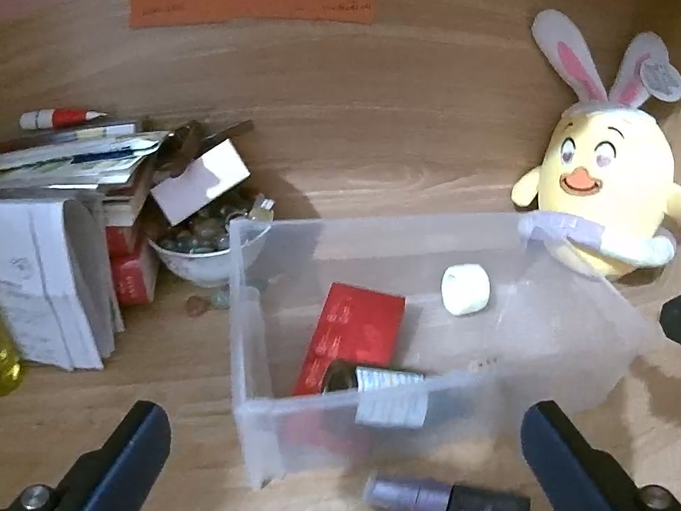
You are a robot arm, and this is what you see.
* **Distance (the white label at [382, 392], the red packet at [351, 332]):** 10.3 cm.
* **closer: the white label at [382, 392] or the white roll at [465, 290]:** The white label.
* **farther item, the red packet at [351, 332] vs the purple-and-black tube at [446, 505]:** The red packet.
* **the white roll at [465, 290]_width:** 4.2 cm.
